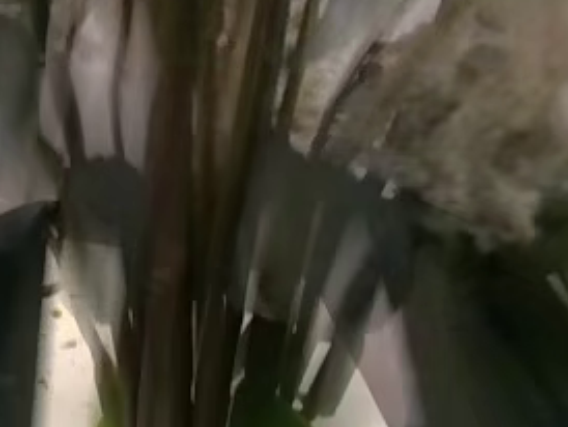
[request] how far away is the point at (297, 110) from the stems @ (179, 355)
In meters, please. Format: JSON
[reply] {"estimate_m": 0.032}
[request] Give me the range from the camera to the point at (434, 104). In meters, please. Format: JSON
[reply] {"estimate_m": 0.084}
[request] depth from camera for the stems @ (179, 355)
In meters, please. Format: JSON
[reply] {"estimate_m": 0.097}
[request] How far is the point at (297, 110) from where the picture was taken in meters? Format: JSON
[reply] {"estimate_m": 0.090}
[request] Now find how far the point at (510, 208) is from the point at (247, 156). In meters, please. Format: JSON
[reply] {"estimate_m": 0.027}
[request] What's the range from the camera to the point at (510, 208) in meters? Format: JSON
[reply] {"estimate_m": 0.085}
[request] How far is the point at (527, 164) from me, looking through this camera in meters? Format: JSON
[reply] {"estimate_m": 0.083}
